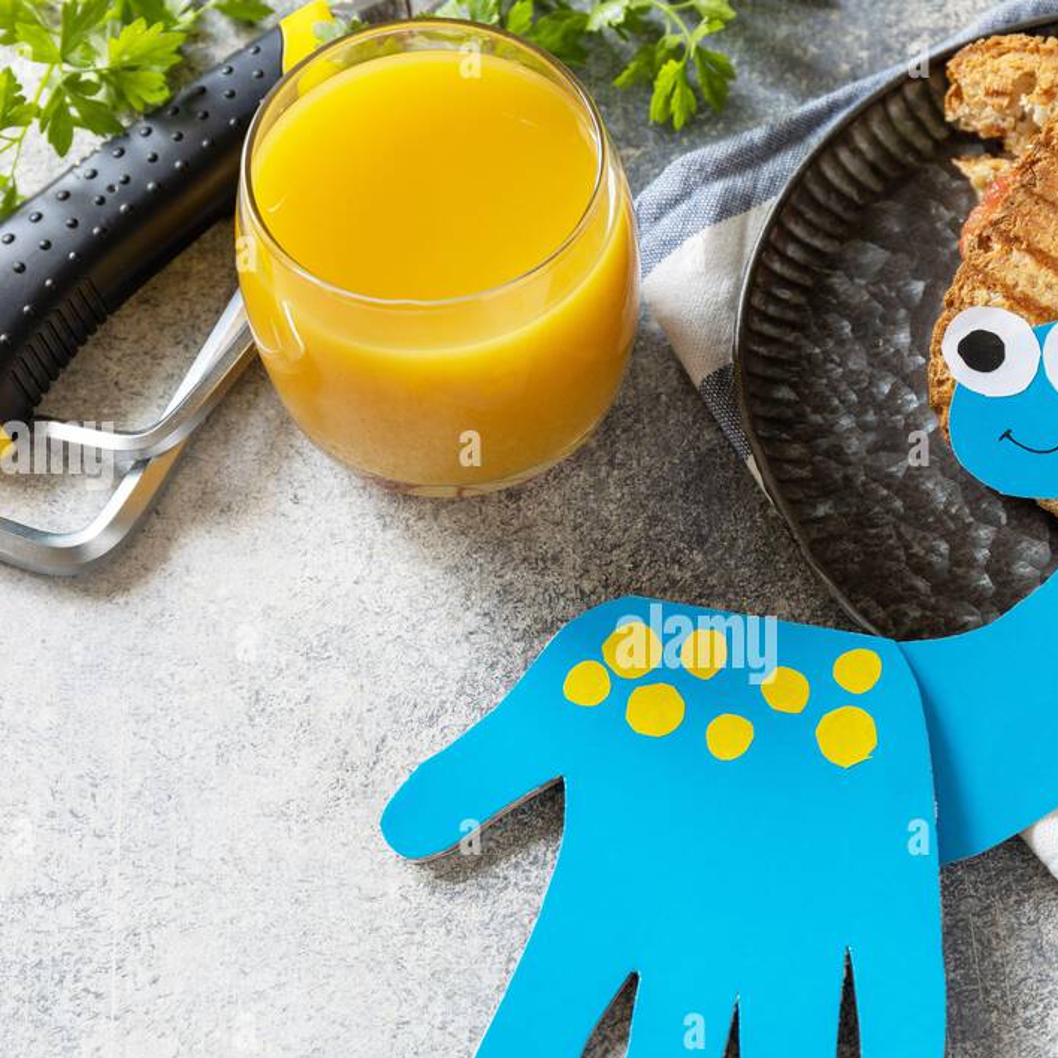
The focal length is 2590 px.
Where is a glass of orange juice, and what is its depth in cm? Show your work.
Position in the image: (437, 257)
Edges: (393, 24), (483, 490)
Span in the image = √((483 - 393)² + (490 - 24)²) = 475 px
Physical span ≈ 10.3 cm
Depth = focal length × physical span / span in the image = 2590 × 10.3 / 475 = 56.2 cm
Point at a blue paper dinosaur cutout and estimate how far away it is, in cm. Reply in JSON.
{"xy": [825, 789], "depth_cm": 58.0}
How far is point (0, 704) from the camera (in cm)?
60.1
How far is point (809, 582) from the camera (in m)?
0.615
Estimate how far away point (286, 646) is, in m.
0.608
